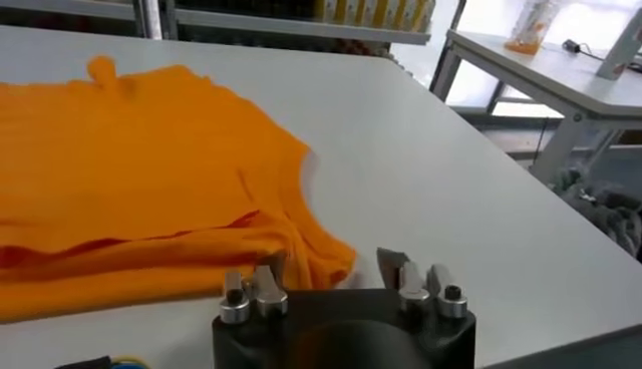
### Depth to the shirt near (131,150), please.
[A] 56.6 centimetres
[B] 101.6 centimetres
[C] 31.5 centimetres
C

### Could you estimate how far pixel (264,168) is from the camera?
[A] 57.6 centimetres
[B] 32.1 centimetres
B

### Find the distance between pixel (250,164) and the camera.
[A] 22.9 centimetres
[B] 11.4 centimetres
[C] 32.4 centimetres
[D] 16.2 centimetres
C

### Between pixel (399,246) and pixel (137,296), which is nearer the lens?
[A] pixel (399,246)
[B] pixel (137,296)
B

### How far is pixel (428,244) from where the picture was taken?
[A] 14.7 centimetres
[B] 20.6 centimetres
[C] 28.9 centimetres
C

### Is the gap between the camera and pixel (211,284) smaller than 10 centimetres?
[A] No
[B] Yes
A

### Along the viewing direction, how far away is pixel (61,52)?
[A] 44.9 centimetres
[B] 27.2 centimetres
A

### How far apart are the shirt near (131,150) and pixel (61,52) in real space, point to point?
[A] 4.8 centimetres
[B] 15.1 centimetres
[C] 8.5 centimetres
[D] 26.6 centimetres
D

